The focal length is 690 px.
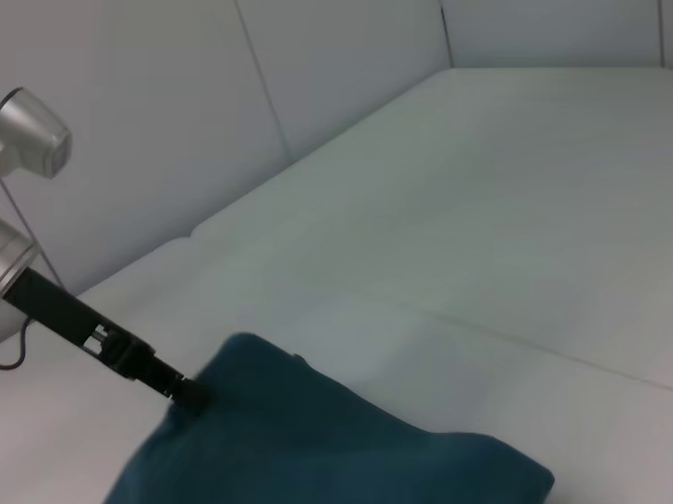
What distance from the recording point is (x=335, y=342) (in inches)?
25.58

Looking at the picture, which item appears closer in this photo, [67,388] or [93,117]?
[67,388]

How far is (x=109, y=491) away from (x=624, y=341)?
1.391 ft

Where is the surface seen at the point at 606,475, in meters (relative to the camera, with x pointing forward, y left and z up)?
(0.443, -0.172, -0.143)

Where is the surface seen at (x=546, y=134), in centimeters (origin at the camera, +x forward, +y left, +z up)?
(91.2, -27.5, 15.4)

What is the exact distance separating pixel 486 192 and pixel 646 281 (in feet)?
0.855

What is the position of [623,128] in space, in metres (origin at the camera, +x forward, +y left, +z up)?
(0.865, -0.357, 0.155)

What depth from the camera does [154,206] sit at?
0.963 m

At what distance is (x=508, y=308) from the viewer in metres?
0.619

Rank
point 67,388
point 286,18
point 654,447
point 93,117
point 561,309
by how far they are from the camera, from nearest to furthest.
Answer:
point 654,447, point 561,309, point 67,388, point 93,117, point 286,18

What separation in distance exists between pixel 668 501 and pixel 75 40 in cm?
78.2

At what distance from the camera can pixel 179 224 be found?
995mm

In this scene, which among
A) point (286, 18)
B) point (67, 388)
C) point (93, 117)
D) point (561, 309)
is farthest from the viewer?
point (286, 18)

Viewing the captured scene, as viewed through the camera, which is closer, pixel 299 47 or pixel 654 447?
pixel 654 447

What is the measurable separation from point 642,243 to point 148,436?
0.476 m

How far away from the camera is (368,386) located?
0.583 metres

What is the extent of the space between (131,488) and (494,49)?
93.8 cm

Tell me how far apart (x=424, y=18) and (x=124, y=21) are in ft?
1.803

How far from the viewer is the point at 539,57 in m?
1.131

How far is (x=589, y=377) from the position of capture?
0.521 metres

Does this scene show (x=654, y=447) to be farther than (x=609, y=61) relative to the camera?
No

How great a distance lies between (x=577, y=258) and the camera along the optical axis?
65.4 cm

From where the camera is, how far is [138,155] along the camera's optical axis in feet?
3.056
